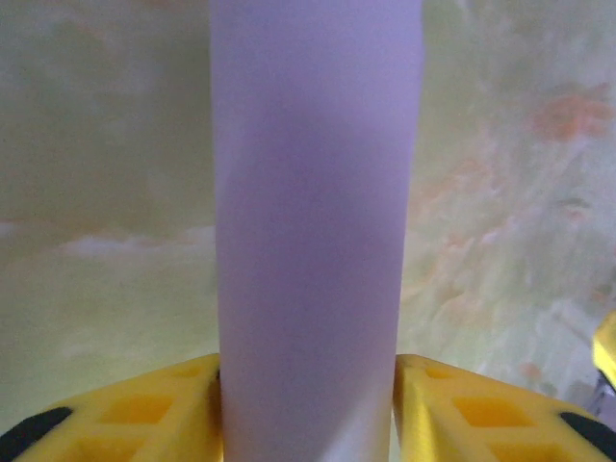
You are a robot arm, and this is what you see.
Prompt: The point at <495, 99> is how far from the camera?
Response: 16.8 cm

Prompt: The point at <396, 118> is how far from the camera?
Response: 6.8 cm

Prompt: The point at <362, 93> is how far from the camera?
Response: 6.3 cm

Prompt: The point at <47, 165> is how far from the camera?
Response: 7.1 cm

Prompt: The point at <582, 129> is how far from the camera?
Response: 24.8 cm

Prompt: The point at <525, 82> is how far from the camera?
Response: 18.2 cm

